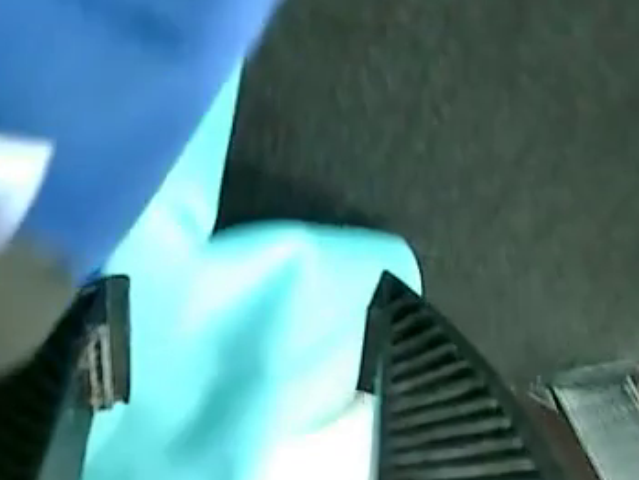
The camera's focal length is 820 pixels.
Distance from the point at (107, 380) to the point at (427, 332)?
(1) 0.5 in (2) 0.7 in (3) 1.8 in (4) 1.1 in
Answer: (3)
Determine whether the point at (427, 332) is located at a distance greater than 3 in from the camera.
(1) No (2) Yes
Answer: (2)
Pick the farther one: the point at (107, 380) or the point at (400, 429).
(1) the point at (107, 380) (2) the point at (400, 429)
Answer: (1)
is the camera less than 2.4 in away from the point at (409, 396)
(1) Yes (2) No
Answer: (2)
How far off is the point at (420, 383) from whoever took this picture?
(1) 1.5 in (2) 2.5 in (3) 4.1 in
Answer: (3)
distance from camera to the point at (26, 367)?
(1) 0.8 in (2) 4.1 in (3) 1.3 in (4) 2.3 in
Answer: (2)
